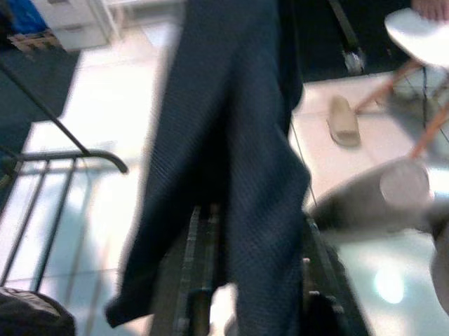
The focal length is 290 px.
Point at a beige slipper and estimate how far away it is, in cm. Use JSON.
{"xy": [342, 120], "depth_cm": 108.6}
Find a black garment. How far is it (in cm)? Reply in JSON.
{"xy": [245, 171], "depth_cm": 7.3}
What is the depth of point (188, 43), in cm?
8.7
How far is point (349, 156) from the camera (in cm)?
102.0
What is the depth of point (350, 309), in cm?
6.0
